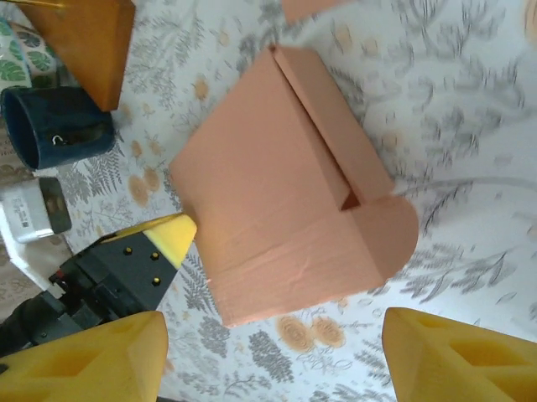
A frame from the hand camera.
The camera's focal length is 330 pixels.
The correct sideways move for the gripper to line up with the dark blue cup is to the left.
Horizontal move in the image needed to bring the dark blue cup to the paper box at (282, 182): right.
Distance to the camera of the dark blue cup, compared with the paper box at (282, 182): farther.
